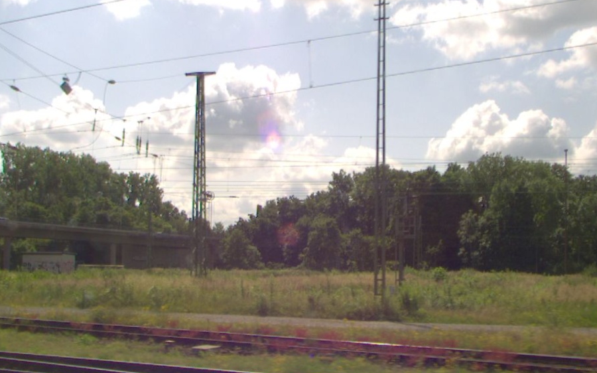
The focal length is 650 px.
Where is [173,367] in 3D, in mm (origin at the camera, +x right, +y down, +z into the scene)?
(-1993, 2769, 10131)

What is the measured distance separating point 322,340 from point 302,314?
8288mm

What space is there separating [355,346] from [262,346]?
1.98m

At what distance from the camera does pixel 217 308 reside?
24.8 m

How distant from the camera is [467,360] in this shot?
11.8 m

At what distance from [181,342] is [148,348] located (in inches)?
58.9

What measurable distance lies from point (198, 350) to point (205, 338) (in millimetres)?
1546

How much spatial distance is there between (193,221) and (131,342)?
2878 cm

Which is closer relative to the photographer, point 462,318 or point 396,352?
point 396,352

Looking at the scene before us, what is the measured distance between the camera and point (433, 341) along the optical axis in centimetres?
1394

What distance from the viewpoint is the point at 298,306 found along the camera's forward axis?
23.6 m

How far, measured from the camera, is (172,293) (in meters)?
27.2

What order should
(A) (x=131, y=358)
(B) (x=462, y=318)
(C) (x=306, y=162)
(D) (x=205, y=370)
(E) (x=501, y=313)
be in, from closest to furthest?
(D) (x=205, y=370) → (A) (x=131, y=358) → (B) (x=462, y=318) → (E) (x=501, y=313) → (C) (x=306, y=162)

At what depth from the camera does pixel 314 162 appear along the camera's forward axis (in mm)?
33307

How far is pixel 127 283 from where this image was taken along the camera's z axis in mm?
27127

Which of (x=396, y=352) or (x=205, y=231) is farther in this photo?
(x=205, y=231)

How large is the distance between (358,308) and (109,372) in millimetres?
13725

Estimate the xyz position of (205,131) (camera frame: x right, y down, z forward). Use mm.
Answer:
(-6250, -3494, 44263)

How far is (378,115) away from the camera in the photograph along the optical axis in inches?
930

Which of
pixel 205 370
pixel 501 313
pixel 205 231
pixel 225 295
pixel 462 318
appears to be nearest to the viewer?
pixel 205 370

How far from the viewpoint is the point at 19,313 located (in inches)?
883

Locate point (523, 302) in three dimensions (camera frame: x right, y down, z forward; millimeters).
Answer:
(8402, 4197, 24177)

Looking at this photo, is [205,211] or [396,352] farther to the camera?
[205,211]
